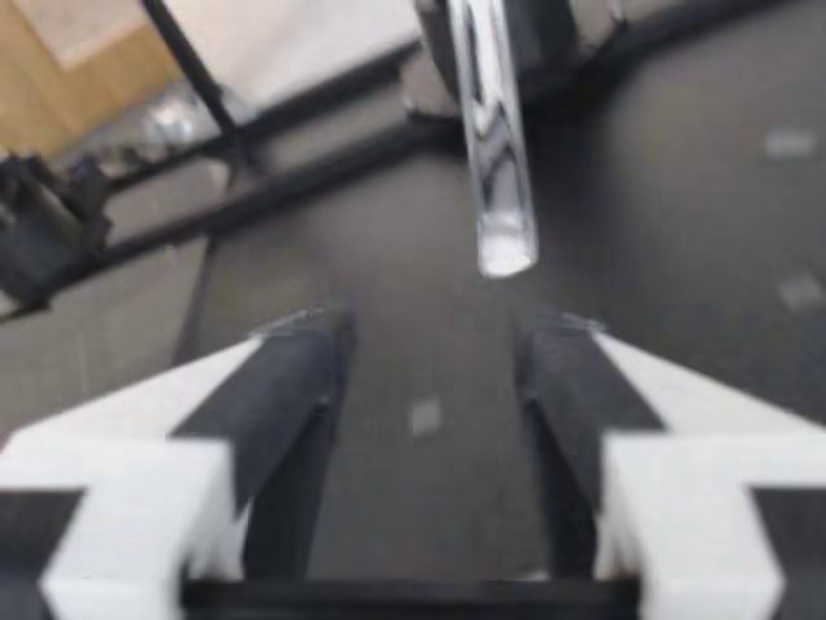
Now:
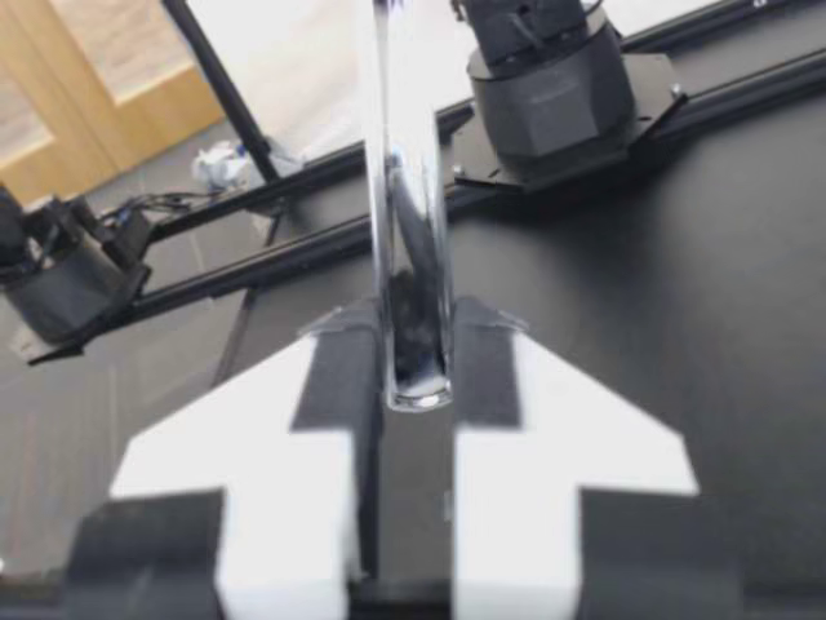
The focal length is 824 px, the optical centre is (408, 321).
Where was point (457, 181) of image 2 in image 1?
[410, 117]
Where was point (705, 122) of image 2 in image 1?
[646, 47]
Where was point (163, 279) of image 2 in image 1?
[124, 230]
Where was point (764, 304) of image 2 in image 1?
[702, 214]
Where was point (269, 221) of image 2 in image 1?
[227, 167]
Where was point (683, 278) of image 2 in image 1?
[627, 195]
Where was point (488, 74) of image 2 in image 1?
[435, 7]
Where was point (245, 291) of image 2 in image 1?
[208, 237]
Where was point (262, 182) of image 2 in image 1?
[219, 132]
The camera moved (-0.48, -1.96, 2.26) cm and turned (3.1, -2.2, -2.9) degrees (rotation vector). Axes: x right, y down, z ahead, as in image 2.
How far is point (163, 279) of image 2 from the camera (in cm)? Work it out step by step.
In image 1: (124, 230)
Lens distortion: small
With the camera's turn undone = (124, 230) rotated by (-3.1, 2.2, 2.9) degrees = (164, 263)
Shift in y = 263 − 279 = -16 px
Pixels from centre = 263 − 321 = -58 px
Depth = (focal length × move down − pixels from centre × move ahead) / shift = (824 × (-1.96) − (-58) × 2.26) / (-16) = (-1615.04 − (-131.08)) / (-16) = -1483.96 / (-16) = 92.7 cm
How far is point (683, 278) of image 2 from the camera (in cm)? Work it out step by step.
In image 1: (627, 195)
Lens distortion: small
With the camera's turn undone = (627, 195) rotated by (-3.1, 2.2, 2.9) degrees = (665, 251)
Shift in y = 251 − 278 = -27 px
Pixels from centre = 251 − 321 = -70 px
Depth = (focal length × move down − pixels from centre × move ahead) / shift = (824 × (-1.96) − (-70) × 2.26) / (-27) = (-1615.04 − (-158.2)) / (-27) = -1456.84 / (-27) = 54.0 cm
